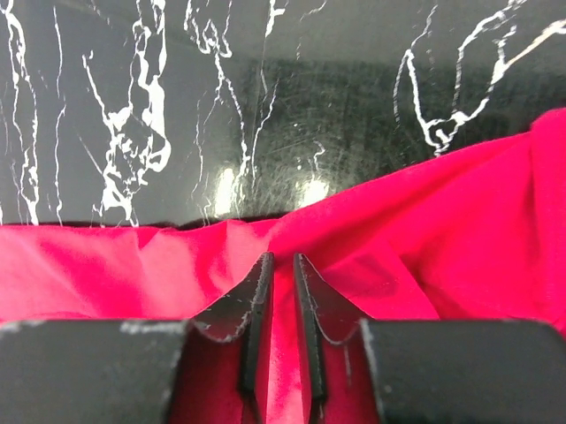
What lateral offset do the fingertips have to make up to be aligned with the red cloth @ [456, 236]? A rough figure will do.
7 cm right.
